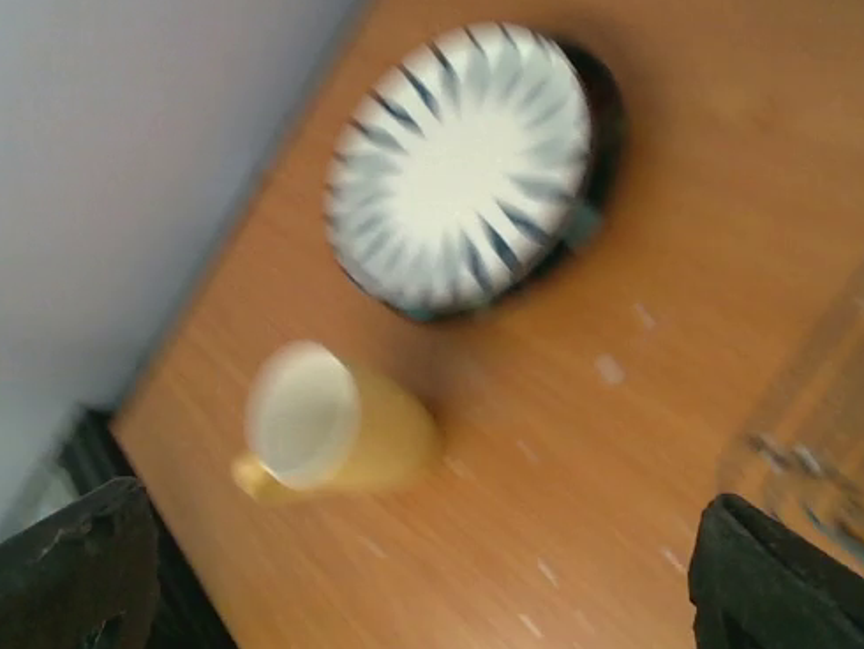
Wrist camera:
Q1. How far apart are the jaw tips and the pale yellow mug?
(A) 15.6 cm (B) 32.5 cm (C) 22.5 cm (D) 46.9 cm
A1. B

